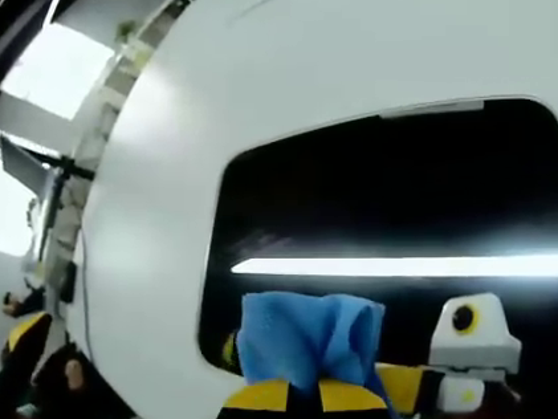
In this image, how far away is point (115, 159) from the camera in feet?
1.702

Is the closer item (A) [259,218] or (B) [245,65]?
(A) [259,218]

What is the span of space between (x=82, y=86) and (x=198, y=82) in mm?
4975

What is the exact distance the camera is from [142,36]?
2972mm

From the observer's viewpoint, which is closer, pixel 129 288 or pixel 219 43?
pixel 129 288

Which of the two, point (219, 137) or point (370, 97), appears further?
point (219, 137)

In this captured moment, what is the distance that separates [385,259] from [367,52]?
15.8 centimetres

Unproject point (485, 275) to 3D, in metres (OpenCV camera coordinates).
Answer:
(0.085, 0.024, 0.091)

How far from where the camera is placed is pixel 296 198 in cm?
16.7

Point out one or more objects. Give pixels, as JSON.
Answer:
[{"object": "mirror", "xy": [408, 215]}]

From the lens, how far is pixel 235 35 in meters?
0.354

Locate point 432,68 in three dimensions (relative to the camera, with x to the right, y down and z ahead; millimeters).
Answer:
(95, -95, 145)

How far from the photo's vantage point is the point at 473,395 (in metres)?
0.074

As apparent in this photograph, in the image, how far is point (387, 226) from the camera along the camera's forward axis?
127 millimetres

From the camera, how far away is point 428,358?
0.093 metres

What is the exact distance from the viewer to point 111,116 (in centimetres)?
398.0

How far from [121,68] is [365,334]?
5.126 m
